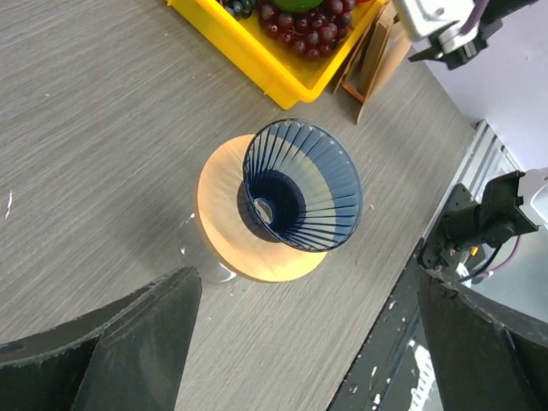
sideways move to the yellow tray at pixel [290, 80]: 2.5 centimeters to the left.
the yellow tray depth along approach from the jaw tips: 34.8 centimeters.
